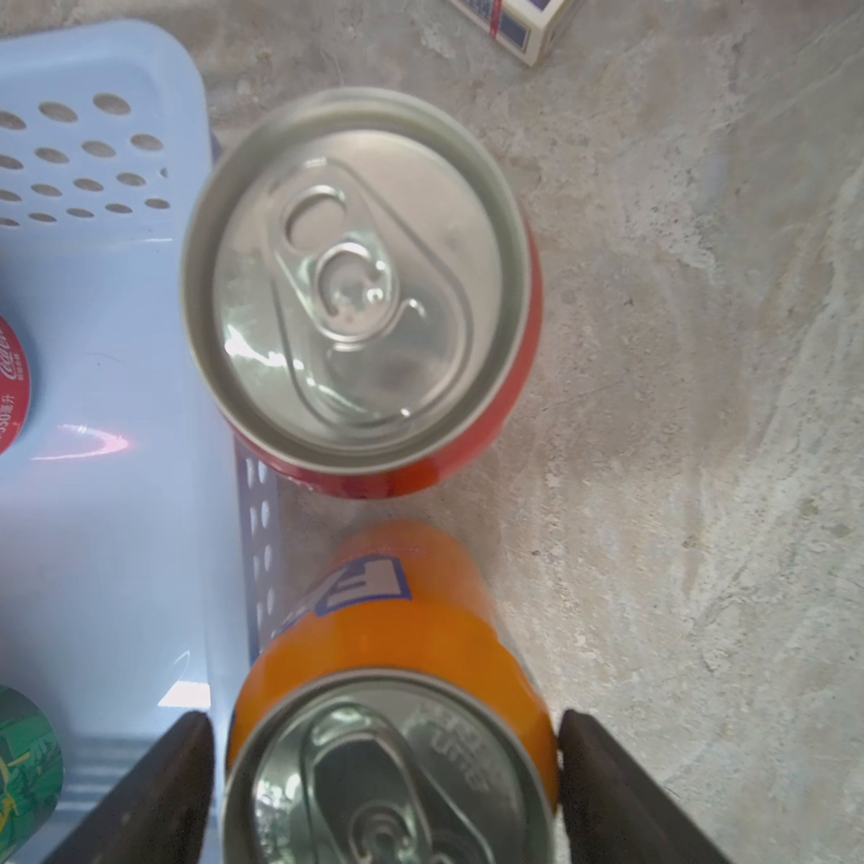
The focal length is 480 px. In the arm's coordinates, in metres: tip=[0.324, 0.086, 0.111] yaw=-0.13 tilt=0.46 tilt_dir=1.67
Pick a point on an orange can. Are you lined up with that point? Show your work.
Orange can: pixel (387, 636)
Where the gripper would land: (386, 734)
Error right in the picture ≈ 0.002 m
Error up in the picture ≈ 0.023 m
Picture right, in the arm's axes = (cos(yaw), sin(yaw)) = (cos(-0.13), sin(-0.13)) = (0.992, -0.130)
Picture up, in the arm's axes = (-sin(yaw), cos(yaw)) = (0.130, 0.992)
Move = error right × picture right + error up × picture up = 0.002 × (0.992, -0.130) + 0.023 × (0.130, 0.992) = (0.005, 0.023) m
Goal = tip + move = (0.324, 0.086) + (0.005, 0.023) = (0.329, 0.109) m
Length of the move = √(0.005² + 0.023²) = 0.024 m
Lined up (within 0.02 m)? 0.024 ≥ 0.02, so no
